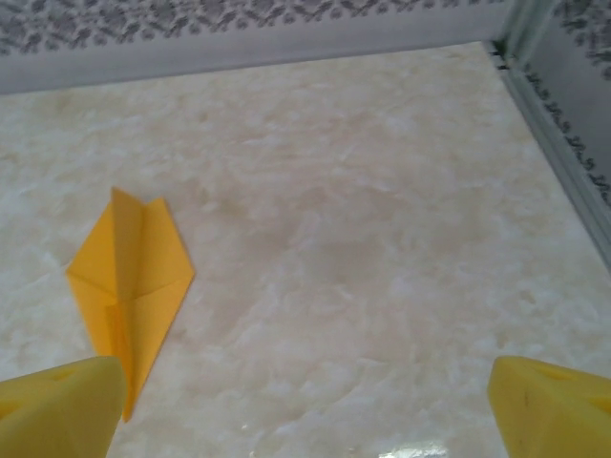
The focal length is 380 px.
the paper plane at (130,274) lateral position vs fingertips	Left by 15 cm
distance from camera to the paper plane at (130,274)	33 cm
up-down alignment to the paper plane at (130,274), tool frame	Down by 10 cm
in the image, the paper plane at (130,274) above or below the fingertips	Above
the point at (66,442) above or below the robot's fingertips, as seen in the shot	Below
